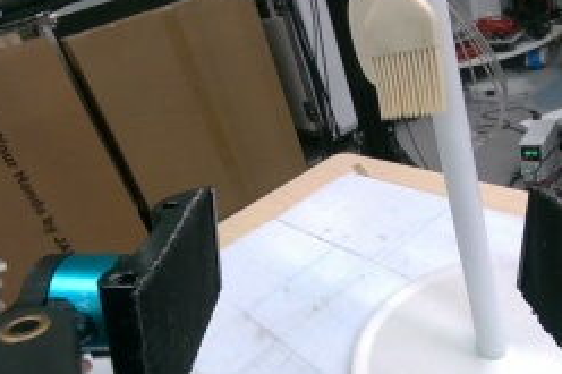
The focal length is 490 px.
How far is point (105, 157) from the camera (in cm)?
194.5
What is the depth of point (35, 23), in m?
1.894
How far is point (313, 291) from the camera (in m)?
0.490
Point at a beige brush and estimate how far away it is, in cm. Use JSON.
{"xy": [402, 30], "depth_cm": 23.3}
